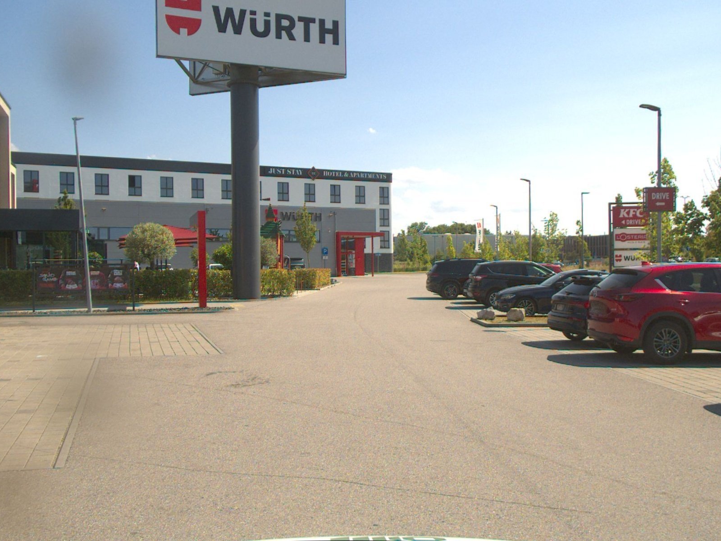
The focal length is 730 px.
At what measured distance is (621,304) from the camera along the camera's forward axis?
12.4m

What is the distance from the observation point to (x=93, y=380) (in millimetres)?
10188

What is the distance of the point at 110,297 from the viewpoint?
29688 millimetres

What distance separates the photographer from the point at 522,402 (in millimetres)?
8629

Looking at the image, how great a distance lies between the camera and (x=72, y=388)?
9388 mm

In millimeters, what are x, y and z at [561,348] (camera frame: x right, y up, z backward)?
(3945, -1460, -14340)

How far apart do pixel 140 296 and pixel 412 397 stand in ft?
76.2

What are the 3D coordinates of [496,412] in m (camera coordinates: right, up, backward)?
(1.49, -1.48, -8.03)

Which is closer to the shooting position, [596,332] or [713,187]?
[596,332]

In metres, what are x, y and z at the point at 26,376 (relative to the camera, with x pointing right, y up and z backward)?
(-4.86, -1.47, -10.52)

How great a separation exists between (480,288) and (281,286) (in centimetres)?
987

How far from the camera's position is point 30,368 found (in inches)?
449

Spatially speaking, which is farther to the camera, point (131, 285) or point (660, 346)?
point (131, 285)

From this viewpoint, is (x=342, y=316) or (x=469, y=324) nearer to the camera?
(x=469, y=324)

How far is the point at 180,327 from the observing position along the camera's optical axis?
1915 centimetres

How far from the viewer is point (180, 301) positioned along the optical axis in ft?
96.1

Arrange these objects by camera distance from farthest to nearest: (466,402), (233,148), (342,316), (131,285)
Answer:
(233,148), (131,285), (342,316), (466,402)

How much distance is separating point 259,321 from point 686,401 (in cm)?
1400

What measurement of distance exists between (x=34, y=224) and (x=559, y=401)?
2848cm

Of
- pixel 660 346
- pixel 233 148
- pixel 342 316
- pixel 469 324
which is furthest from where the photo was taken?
pixel 233 148

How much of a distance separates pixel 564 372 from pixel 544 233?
1894 inches

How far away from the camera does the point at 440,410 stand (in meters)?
8.19

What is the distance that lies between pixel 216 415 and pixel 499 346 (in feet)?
26.9
